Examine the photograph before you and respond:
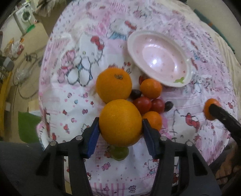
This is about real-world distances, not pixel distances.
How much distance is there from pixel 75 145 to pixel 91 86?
11.6 cm

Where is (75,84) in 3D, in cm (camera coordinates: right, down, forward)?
(-8.4, -2.2, 15.6)

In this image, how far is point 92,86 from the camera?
16.2cm

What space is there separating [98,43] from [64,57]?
0.085m

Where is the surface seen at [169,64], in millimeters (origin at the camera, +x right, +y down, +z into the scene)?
(137, -93, 228)

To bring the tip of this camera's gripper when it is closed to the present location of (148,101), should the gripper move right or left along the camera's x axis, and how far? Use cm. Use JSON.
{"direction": "right", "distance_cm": 4.8}

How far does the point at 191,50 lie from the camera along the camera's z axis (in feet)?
0.863

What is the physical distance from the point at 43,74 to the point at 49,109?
0.444 feet

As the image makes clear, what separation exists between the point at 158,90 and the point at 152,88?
0.015m

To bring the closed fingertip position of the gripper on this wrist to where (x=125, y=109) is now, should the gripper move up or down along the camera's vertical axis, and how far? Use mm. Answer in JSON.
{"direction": "up", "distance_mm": 20}

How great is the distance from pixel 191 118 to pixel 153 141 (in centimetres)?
17.9

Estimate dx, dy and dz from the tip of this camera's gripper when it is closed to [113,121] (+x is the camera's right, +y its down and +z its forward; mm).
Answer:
(-7, -9, -37)

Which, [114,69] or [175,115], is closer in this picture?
[114,69]

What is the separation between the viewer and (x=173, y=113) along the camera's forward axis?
0.180m

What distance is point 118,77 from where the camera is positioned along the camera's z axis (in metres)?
0.136

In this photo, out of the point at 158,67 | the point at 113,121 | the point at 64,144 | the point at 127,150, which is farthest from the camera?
the point at 158,67

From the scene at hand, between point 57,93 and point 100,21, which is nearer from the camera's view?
point 57,93

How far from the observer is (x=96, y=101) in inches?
6.16

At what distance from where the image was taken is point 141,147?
0.143m

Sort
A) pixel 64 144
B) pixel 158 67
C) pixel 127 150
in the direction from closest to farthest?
pixel 64 144, pixel 127 150, pixel 158 67

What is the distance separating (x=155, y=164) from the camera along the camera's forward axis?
4.99 inches

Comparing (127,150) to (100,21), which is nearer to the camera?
(127,150)

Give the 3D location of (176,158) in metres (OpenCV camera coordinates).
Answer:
(0.098, 0.109, 0.115)

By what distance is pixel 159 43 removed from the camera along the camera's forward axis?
0.244 meters

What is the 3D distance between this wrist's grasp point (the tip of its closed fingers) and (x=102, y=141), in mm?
49

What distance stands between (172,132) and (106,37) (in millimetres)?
276

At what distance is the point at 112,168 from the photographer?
12.1cm
